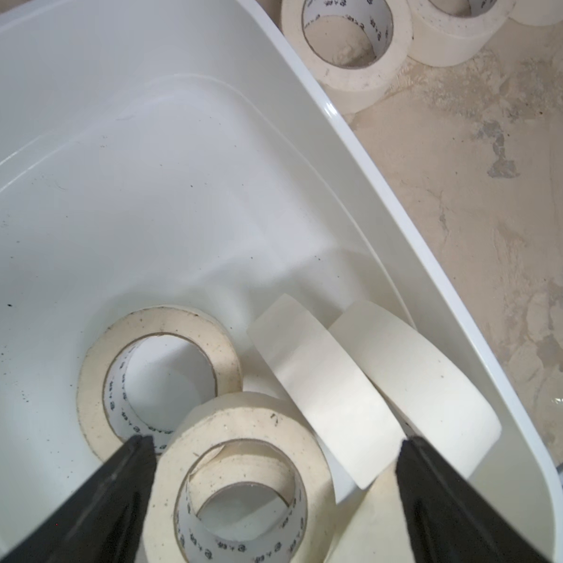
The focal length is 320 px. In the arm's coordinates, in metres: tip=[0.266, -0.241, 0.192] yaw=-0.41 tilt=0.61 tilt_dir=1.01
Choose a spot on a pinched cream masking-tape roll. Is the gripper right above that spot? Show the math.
Pinched cream masking-tape roll: pixel (242, 417)
Going straight down, the gripper lands at: (260, 367)
Gap right in the image ≈ -0.014 m
Gap up in the image ≈ -0.016 m
Image right, in the arm's axes = (cos(yaw), sin(yaw)) = (cos(-0.41), sin(-0.41)) = (0.917, -0.399)
Image up, in the arm's axes = (-sin(yaw), cos(yaw)) = (0.399, 0.917)
Move = gap right × image right + gap up × image up = -0.014 × (0.917, -0.399) + (-0.016) × (0.399, 0.917) = (-0.019, -0.009) m
Goal = tip + move = (0.266, -0.241) + (-0.019, -0.009) = (0.247, -0.250) m
Length of the move = √((-0.019)² + (-0.009)²) = 0.021 m
Lined up (within 0.02 m)? 0.021 ≥ 0.02, so no
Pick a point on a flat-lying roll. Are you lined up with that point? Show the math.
Flat-lying roll: pixel (449, 38)
Going straight down, the gripper lands at: (260, 367)
Gap right in the image ≈ 0.161 m
Gap up in the image ≈ 0.264 m
Image right, in the arm's axes = (cos(yaw), sin(yaw)) = (cos(-0.41), sin(-0.41)) = (0.917, -0.399)
Image up, in the arm's axes = (-sin(yaw), cos(yaw)) = (0.399, 0.917)
Move = gap right × image right + gap up × image up = 0.161 × (0.917, -0.399) + 0.264 × (0.399, 0.917) = (0.253, 0.178) m
Goal = tip + move = (0.266, -0.241) + (0.253, 0.178) = (0.519, -0.063) m
Length of the move = √(0.253² + 0.178²) = 0.309 m
Lined up (within 0.02 m)? 0.309 ≥ 0.02, so no
